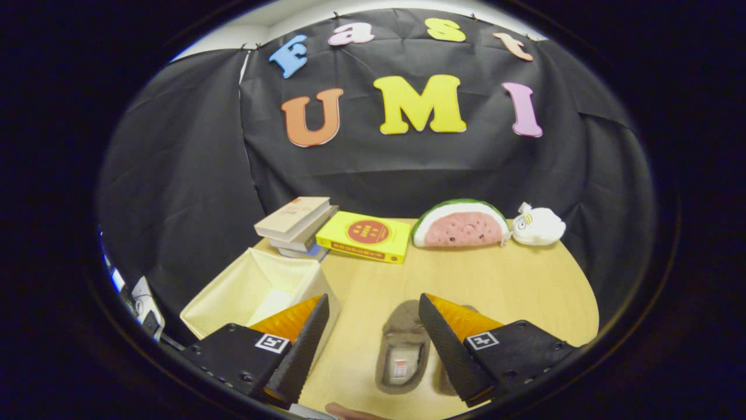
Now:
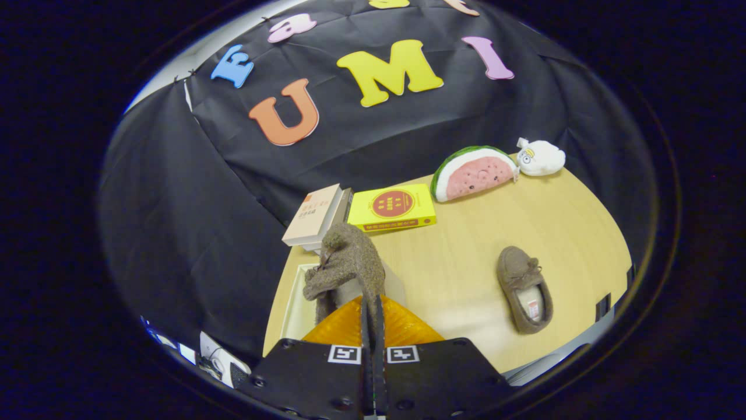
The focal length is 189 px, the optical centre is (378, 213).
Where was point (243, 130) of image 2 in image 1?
[271, 118]
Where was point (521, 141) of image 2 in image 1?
[524, 206]
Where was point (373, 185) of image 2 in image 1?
[359, 210]
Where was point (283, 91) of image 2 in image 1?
[318, 94]
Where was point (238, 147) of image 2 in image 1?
[260, 132]
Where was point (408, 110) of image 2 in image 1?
[422, 148]
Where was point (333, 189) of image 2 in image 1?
[322, 200]
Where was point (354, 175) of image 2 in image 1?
[348, 196]
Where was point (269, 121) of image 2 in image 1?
[295, 118]
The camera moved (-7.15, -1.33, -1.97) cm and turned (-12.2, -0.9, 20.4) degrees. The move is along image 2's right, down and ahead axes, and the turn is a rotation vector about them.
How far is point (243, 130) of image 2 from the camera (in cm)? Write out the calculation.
Same point in image 1: (271, 118)
Lens distortion: too large to triangulate
Depth ≈ 67.0 cm
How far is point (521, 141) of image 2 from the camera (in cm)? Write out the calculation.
Same point in image 1: (524, 206)
Lens distortion: too large to triangulate
Depth ≈ 51.2 cm
